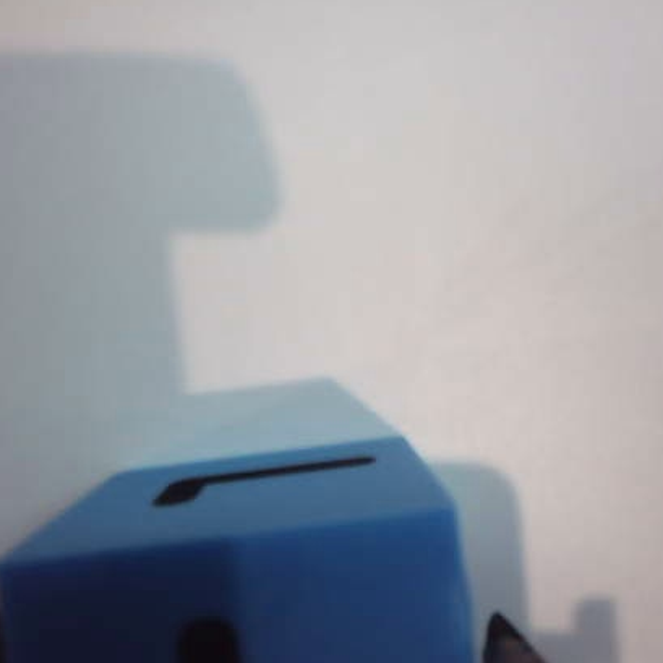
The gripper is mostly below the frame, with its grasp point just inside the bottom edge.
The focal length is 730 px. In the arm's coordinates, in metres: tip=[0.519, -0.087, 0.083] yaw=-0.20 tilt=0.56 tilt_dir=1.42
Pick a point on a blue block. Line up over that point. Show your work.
Blue block: at (278, 590)
Spot straight below the gripper: (240, 640)
Gap right in the picture ≈ 0.006 m
Gap up in the picture ≈ 0.011 m
Picture right, in the arm's axes = (cos(yaw), sin(yaw)) = (cos(-0.20), sin(-0.20)) = (0.980, -0.199)
Picture up, in the arm's axes = (-sin(yaw), cos(yaw)) = (0.199, 0.980)
Move = gap right × picture right + gap up × picture up = 0.006 × (0.980, -0.199) + 0.011 × (0.199, 0.980) = (0.008, 0.010) m
Target = tip + move = (0.519, -0.087) + (0.008, 0.010) = (0.527, -0.077) m
Distance to move = √(0.008² + 0.010²) = 0.013 m
Lined up before moving (within 0.02 m)? 0.013 < 0.02, so yes
